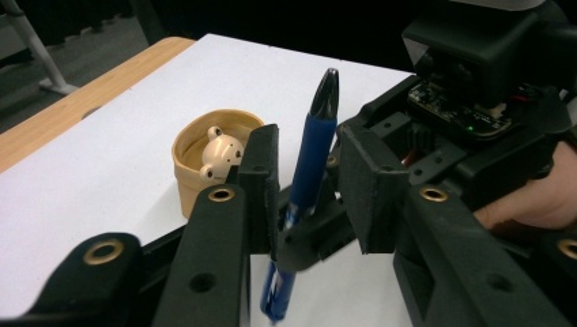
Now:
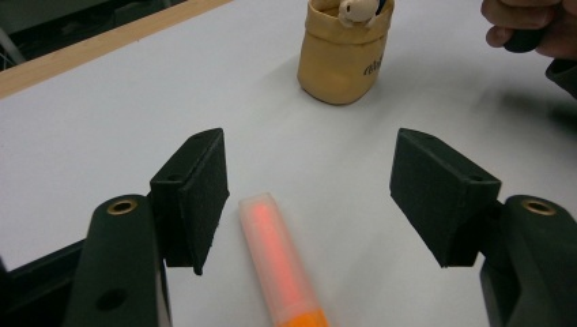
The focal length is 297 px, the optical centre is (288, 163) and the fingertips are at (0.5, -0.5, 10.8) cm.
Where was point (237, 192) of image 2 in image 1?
out of view
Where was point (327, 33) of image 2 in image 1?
[197, 185]
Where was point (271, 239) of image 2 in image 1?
out of view
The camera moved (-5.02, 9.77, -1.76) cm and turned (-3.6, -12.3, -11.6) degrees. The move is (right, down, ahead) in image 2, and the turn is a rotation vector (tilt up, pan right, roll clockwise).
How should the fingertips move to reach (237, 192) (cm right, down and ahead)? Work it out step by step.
Match in image 1: out of view, so can't triangulate
Depth by eye ≈ 21.8 cm
Right of the camera = (x - centre x) × depth / focal length = (237 - 288) × 21.8 / 297 = -3.7 cm
Down from the camera = (y - centre y) × depth / focal length = (192 - 163) × 21.8 / 297 = 2.1 cm
From the fingertips = (right, down, depth) - fingertips = (-3.7, 2.1, 21.8) - (0.5, -0.5, 10.8) = (-4.2, 2.6, 11.0) cm
Is that point where the fingertips would close? no
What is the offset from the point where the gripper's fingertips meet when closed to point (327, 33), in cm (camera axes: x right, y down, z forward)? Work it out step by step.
Match in image 1: (197, 185)
Lens distortion: small
Corrected for the turn = (197, 185) rotated by (3.6, 12.3, 11.6) degrees = (262, 154)
Parallax in y = 154 - 33 = 121 px
Pixels from centre = 154 - 163 = -9 px
Depth = (focal length × move down - pixels from centre × move ahead) / parallax = (297 × 9.77 - (-9) × (-1.76)) / 121 = (2901.69 - 15.84) / 121 = 2885.85 / 121 = 23.8 cm
Right of the camera = (x - centre x) × depth / focal length = (327 - 288) × 23.8 / 297 = 3.1 cm
Down from the camera = (y - centre y) × depth / focal length = (33 - 163) × 23.8 / 297 = -10.4 cm
From the fingertips = (right, down, depth) - fingertips = (3.1, -10.4, 23.8) - (0.5, -0.5, 10.8) = (2.6, -9.9, 13.0) cm
Is that point where the fingertips would close? no
